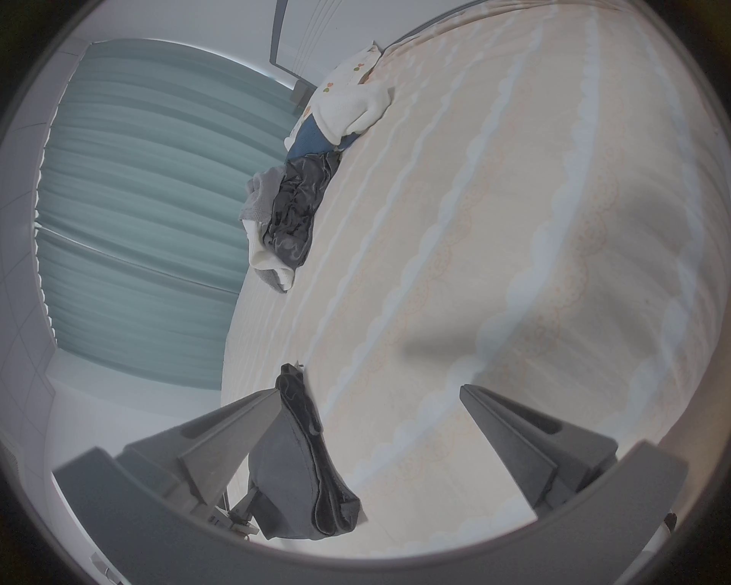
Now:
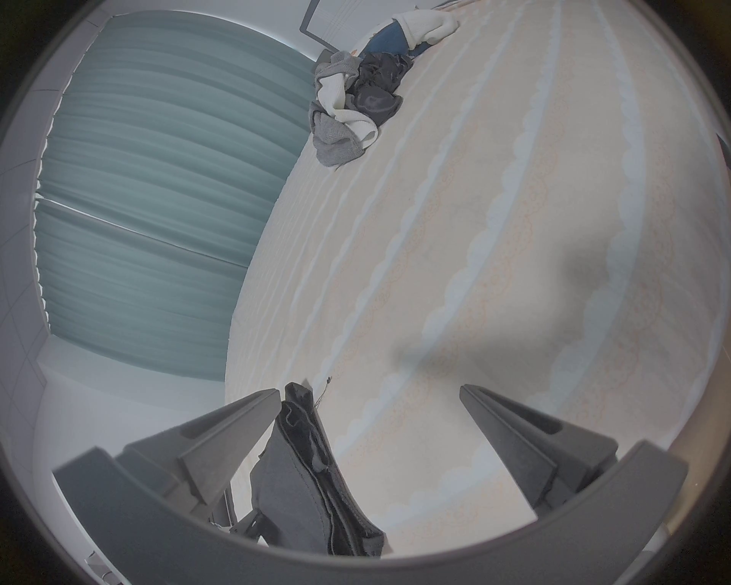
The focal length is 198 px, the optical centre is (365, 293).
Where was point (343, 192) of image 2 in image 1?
[272, 327]
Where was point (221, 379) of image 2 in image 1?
[218, 388]
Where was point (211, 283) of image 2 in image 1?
[204, 306]
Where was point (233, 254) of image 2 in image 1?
[223, 281]
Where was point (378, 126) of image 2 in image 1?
[294, 270]
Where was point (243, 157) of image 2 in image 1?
[226, 191]
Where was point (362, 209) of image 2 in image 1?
[276, 362]
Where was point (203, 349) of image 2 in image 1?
[200, 363]
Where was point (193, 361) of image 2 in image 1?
[192, 373]
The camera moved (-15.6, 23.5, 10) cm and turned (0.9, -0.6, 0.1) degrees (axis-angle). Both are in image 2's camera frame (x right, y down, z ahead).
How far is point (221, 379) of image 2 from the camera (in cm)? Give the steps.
In image 1: (218, 388)
Lens distortion: too large to triangulate
Depth ≈ 200.5 cm
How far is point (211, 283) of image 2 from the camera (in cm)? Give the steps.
In image 1: (204, 306)
Lens distortion: too large to triangulate
Depth ≈ 146.0 cm
